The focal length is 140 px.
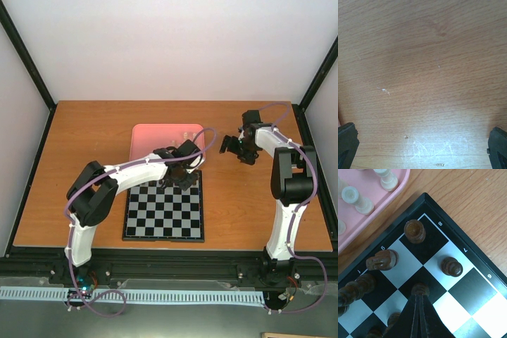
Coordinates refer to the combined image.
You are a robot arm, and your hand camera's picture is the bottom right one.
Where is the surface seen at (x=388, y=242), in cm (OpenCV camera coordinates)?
(-3.0, -1.0, 12.2)

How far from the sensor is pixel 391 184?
0.125 metres

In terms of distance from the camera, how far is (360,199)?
11.1cm

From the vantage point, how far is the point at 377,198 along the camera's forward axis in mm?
135

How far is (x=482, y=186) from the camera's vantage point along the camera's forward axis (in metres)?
0.135

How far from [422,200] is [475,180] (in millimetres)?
59

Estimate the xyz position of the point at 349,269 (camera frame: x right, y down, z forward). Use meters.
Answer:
(-0.067, 0.014, 0.124)

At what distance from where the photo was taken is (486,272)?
0.122m

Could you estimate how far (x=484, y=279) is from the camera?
122mm

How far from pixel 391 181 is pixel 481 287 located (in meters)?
0.124

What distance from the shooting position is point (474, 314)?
0.123m

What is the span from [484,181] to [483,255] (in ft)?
0.243

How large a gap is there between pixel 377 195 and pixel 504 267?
14.4cm

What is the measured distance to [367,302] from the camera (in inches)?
4.89
